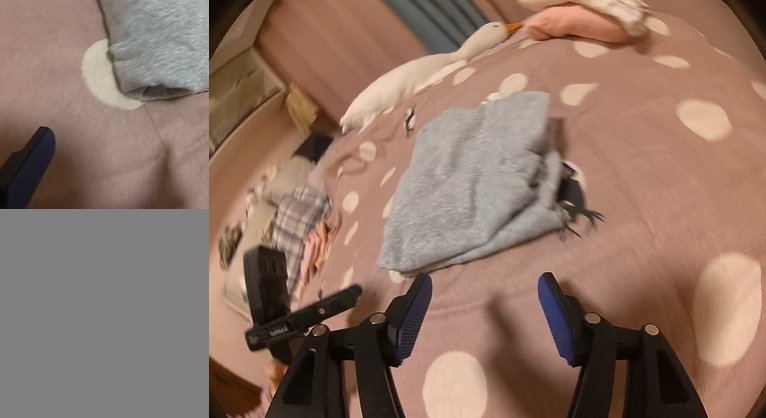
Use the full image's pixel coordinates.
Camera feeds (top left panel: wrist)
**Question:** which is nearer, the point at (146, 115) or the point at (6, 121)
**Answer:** the point at (6, 121)

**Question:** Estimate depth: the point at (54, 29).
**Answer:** around 18.0 centimeters

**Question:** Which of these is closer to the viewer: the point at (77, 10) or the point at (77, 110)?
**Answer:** the point at (77, 110)

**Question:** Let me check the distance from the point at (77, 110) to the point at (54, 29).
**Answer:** around 7.7 centimeters

